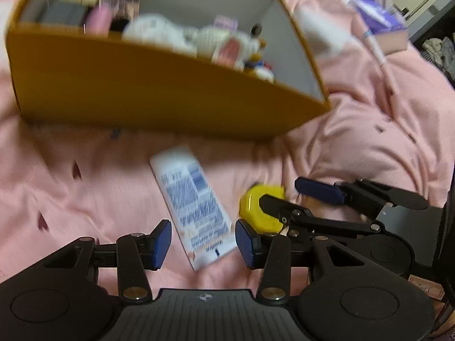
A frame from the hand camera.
- depth of the orange box located at (154, 91): 6.5 inches.
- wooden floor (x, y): Wooden floor not found.
- the white tube_width: 1.8 inches.
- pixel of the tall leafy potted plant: Not found.
